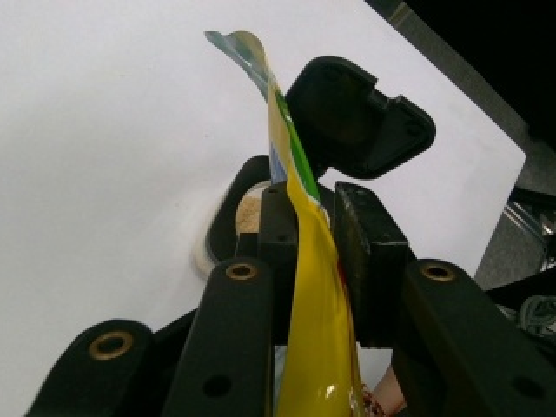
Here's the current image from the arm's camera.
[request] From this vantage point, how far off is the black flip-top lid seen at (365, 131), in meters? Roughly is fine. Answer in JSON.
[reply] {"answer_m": 0.20}
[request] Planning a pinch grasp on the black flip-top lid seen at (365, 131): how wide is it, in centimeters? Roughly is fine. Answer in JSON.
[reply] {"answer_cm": 7}
